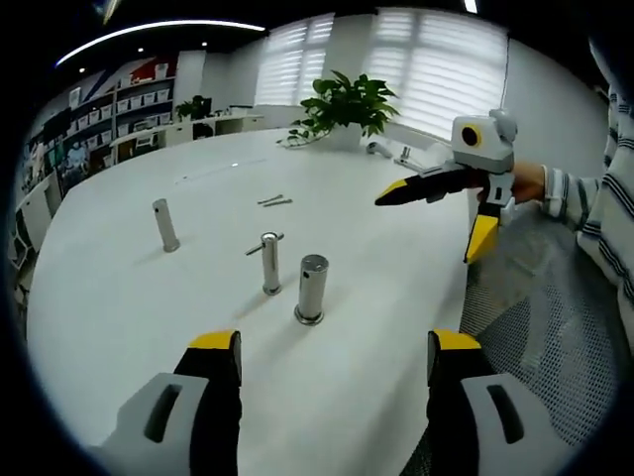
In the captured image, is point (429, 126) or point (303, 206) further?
point (429, 126)

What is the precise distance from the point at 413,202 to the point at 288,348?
0.42 meters

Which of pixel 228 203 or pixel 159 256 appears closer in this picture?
pixel 159 256

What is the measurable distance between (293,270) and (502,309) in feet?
0.97

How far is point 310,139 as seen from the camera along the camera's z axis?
819mm

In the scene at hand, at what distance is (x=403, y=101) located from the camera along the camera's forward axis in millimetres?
1958

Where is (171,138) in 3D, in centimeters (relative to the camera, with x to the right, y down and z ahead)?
(-201.7, -131.0, 182.2)

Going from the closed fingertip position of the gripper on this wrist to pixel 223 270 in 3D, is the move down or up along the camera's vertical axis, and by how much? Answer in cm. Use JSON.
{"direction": "up", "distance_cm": 2.8}

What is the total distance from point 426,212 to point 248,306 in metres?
0.40

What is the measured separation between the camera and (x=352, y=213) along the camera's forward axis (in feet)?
1.18

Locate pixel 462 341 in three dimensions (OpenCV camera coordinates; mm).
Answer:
(67, 51, 84)

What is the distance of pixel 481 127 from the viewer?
0.514 feet

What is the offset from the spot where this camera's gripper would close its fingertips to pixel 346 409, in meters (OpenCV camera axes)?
(0.007, 0.063, 0.002)

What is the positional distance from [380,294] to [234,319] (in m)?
0.15

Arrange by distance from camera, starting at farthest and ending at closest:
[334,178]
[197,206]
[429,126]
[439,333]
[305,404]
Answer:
1. [429,126]
2. [334,178]
3. [197,206]
4. [305,404]
5. [439,333]

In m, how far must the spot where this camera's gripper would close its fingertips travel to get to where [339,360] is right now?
0.05

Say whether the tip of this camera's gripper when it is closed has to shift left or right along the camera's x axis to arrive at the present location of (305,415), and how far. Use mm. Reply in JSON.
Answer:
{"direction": "left", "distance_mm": 22}

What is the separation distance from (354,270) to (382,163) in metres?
0.65

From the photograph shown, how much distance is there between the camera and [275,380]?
128 millimetres

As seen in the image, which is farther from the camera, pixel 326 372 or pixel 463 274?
pixel 463 274

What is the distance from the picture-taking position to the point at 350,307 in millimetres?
199

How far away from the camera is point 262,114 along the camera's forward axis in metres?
3.31

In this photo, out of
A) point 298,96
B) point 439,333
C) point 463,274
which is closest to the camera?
point 439,333

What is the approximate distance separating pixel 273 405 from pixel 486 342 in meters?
0.24

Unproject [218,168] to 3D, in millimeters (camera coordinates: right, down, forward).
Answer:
(-296, -193, 465)

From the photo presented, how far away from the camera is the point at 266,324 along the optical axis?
0.17 meters

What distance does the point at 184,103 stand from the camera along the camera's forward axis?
194.6 cm
